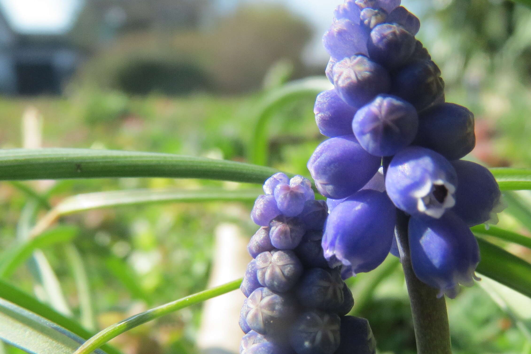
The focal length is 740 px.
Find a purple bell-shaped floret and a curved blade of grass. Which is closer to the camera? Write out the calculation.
Purple bell-shaped floret: pixel (359, 232), depth ≈ 4.3 cm
Curved blade of grass: pixel (140, 199), depth ≈ 7.6 cm
Comparison: 4.3 < 7.6
Answer: purple bell-shaped floret
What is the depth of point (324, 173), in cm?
4.4
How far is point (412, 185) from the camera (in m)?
0.042
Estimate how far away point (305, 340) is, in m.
0.045
